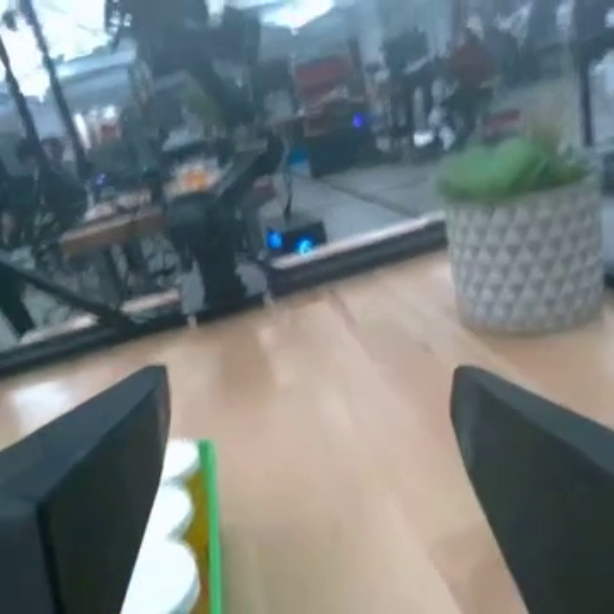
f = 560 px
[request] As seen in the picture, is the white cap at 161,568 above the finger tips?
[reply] No.
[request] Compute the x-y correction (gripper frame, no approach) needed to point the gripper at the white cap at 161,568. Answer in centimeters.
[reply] It's 5.8 centimeters to the left and 13.9 centimeters down.
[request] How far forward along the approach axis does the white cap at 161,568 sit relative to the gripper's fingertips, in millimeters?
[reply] It's 94 millimeters.
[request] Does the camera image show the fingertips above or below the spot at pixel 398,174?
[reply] The fingertips appear below the spot at pixel 398,174 in the camera image.
